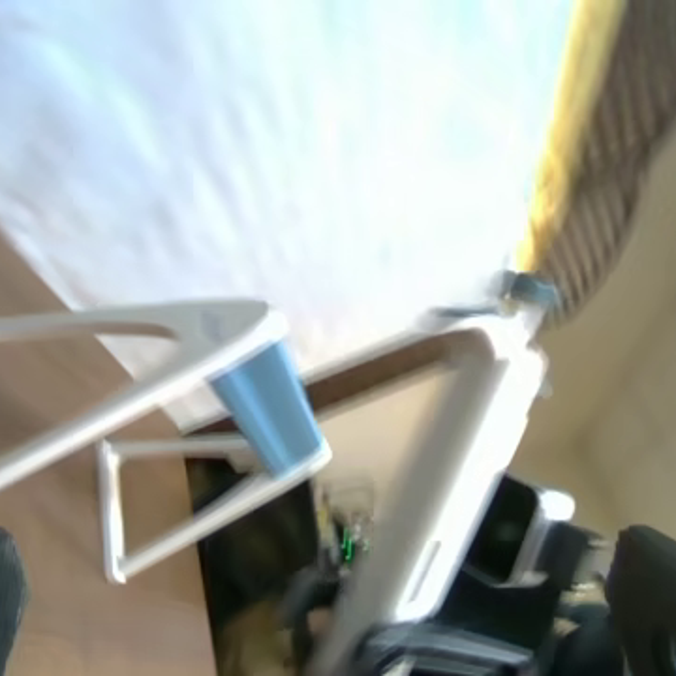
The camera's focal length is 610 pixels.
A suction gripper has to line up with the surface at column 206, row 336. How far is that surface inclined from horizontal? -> 86 deg
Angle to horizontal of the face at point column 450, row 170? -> 86 deg
